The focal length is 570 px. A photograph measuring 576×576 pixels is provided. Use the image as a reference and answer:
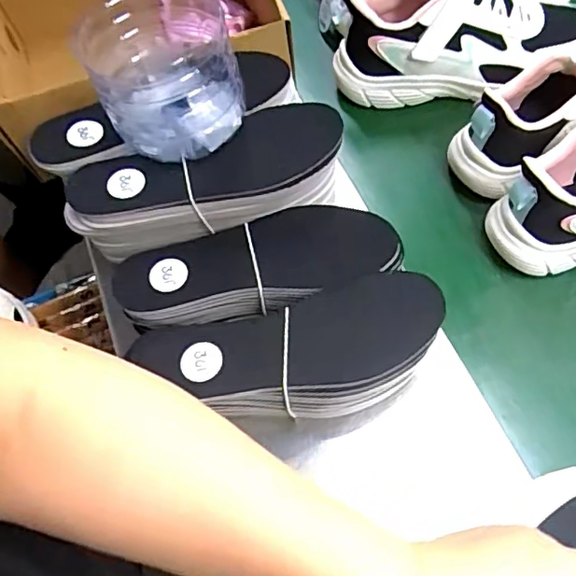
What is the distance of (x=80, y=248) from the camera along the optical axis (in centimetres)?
120.8

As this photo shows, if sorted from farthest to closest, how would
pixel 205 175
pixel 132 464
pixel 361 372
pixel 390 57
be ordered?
pixel 390 57, pixel 205 175, pixel 361 372, pixel 132 464

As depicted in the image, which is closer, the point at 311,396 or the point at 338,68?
the point at 311,396

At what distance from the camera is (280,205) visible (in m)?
0.44

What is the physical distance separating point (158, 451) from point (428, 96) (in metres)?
0.46

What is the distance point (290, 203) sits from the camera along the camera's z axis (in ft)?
1.47

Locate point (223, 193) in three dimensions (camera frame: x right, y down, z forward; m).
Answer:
(-0.047, -0.070, 0.422)

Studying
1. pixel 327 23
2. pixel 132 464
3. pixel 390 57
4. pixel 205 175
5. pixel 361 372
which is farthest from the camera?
pixel 327 23

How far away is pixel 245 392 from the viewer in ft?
1.27

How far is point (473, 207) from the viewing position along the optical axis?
51.7cm

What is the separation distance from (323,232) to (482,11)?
27.6 cm

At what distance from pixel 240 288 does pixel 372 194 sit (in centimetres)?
22.8

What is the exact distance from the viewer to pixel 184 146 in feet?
1.40

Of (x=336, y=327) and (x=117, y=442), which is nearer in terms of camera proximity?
(x=117, y=442)

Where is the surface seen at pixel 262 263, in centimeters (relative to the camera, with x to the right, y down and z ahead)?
(-1.8, -1.9, 43.1)

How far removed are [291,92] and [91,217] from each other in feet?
0.62

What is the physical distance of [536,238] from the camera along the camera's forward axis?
0.45 meters

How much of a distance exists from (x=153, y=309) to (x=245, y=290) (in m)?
0.07

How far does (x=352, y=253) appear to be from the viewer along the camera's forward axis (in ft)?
1.37

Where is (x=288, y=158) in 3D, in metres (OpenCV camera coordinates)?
(0.001, -0.098, 0.424)

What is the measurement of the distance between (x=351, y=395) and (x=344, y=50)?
363mm

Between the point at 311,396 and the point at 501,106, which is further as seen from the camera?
the point at 501,106

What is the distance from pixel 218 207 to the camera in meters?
0.43
